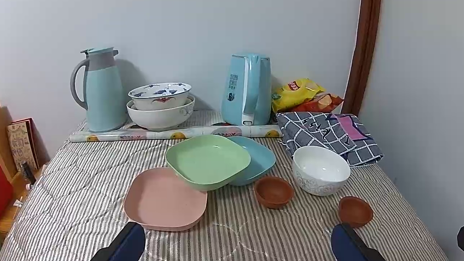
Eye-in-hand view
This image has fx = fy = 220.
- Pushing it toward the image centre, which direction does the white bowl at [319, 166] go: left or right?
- Left.
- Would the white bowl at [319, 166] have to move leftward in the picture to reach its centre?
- Yes.
